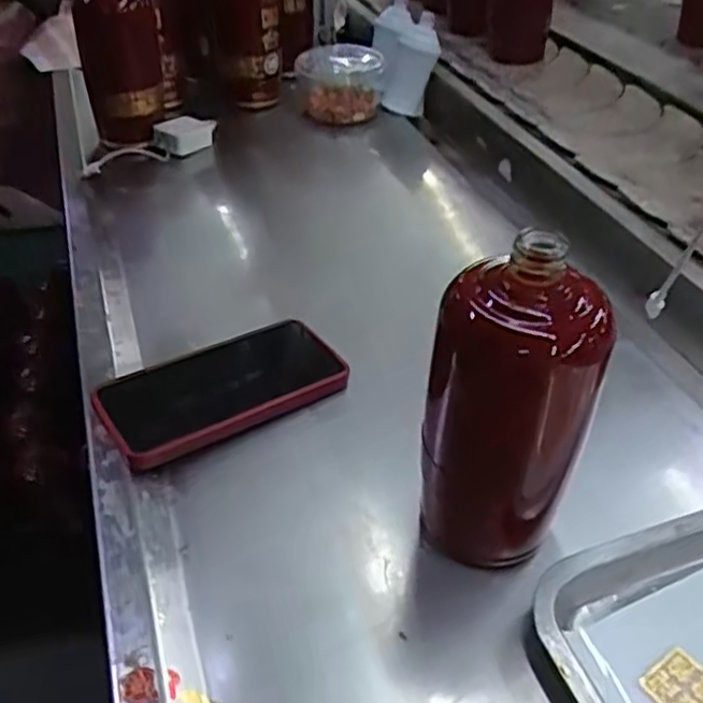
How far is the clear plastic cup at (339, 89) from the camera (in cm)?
100.8
